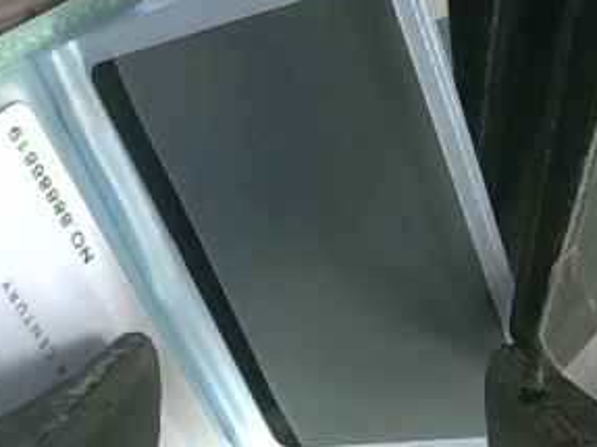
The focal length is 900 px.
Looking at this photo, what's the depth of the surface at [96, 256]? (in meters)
I'd estimate 0.148 m.

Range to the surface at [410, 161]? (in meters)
I'd estimate 0.137 m.

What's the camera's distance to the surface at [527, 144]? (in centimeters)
The camera is 14.7 cm from the surface at [527, 144].

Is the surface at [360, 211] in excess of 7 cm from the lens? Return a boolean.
true

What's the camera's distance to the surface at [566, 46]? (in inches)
Roughly 5.3 in from the viewpoint.

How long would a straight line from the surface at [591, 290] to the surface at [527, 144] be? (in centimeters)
My estimate is 2.6 cm.

